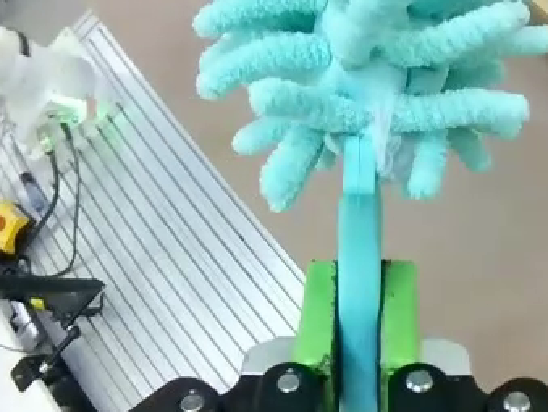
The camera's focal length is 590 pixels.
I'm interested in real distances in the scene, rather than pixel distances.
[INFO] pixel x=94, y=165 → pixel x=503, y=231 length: 744 mm
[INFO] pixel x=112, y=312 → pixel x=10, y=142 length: 440 mm
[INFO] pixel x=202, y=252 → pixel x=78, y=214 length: 282 mm
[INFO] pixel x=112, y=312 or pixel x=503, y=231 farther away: pixel x=112, y=312
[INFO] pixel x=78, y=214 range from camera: 1069 mm
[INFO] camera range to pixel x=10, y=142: 1157 mm
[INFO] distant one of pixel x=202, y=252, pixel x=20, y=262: pixel x=20, y=262
